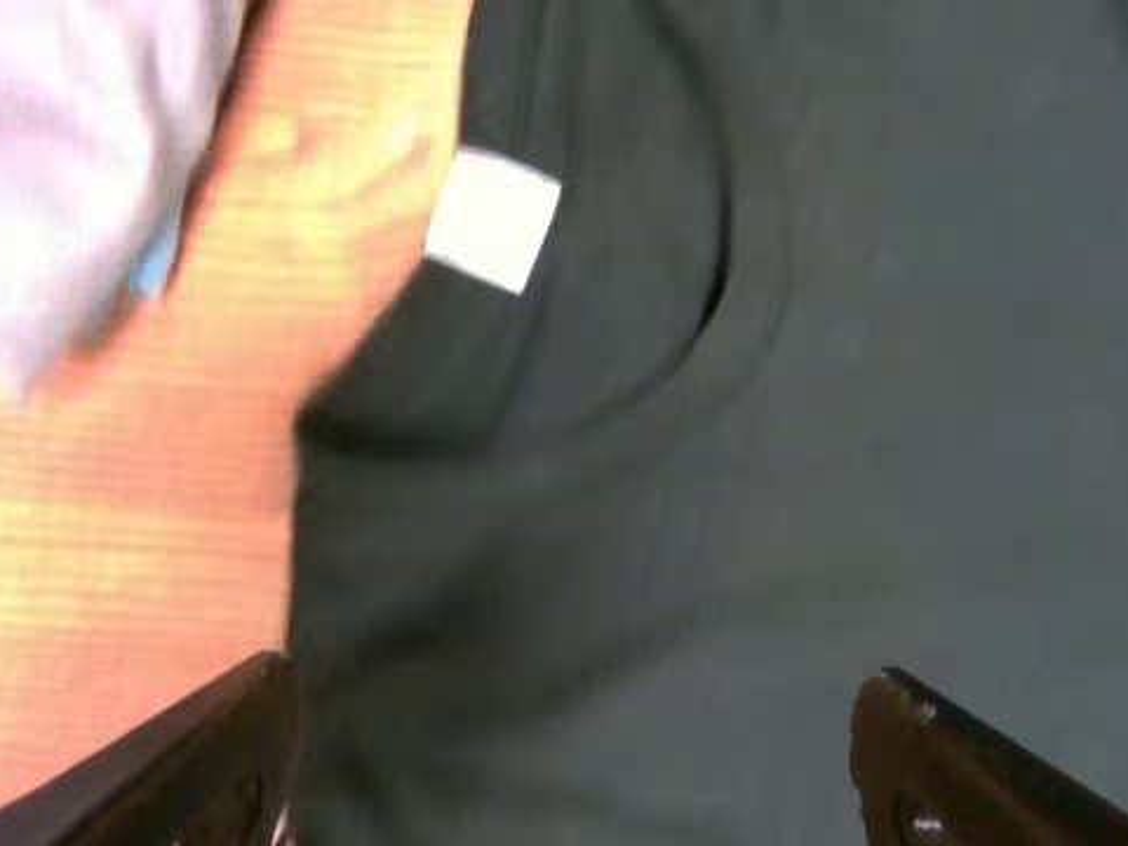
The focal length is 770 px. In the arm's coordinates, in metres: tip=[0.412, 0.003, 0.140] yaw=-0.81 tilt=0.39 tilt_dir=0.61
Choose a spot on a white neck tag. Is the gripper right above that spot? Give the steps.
White neck tag: pixel (494, 222)
Spot straight below the gripper: (553, 498)
Error right in the image ≈ -0.018 m
Error up in the image ≈ 0.085 m
Image right, in the arm's axes = (cos(yaw), sin(yaw)) = (cos(-0.81), sin(-0.81)) = (0.689, -0.724)
Image up, in the arm's axes = (-sin(yaw), cos(yaw)) = (0.724, 0.689)
Move = error right × image right + error up × image up = -0.018 × (0.689, -0.724) + 0.085 × (0.724, 0.689) = (0.049, 0.072) m
Target = tip + move = (0.412, 0.003) + (0.049, 0.072) = (0.461, 0.075) m
Distance to move = √(0.049² + 0.072²) = 0.087 m
Lined up (within 0.02 m)? 0.087 ≥ 0.02, so no
